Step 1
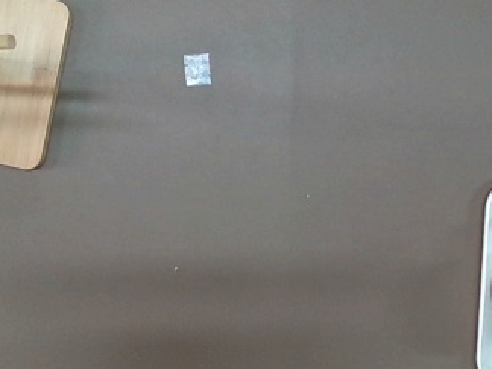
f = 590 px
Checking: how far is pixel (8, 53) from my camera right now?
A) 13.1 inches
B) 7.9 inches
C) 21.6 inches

C

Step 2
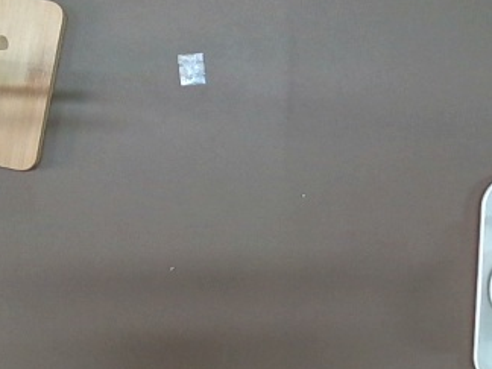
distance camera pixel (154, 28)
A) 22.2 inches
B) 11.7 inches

A

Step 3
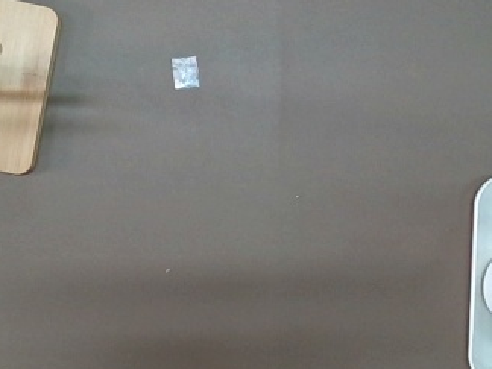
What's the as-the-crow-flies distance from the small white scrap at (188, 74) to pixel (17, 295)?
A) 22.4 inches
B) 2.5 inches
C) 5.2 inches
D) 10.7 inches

D

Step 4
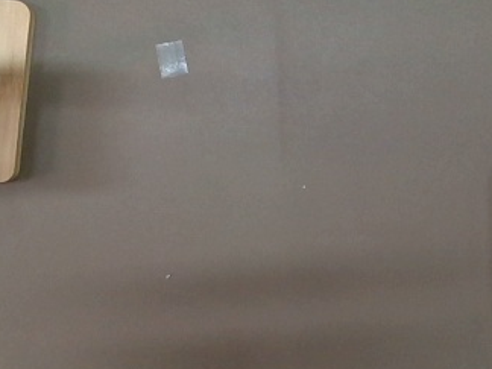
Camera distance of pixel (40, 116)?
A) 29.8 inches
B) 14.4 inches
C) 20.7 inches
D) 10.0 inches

C

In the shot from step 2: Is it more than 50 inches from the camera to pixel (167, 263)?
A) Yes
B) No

B

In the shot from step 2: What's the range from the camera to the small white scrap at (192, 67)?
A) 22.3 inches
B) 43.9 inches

A

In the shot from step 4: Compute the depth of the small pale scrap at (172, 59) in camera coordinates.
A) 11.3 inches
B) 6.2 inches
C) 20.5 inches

C

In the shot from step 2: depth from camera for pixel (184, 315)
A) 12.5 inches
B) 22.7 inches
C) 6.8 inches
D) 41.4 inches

B

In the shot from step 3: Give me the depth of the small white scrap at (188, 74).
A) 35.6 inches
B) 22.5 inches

B

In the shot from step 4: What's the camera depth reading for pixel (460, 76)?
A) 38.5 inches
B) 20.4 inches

B

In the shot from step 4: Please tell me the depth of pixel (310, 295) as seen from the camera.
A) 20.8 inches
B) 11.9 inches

A

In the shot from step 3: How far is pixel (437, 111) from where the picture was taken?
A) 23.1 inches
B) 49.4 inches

A

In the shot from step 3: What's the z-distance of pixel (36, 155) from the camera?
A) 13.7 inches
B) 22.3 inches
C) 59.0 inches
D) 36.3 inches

B

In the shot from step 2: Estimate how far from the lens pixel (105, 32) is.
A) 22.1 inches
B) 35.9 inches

A

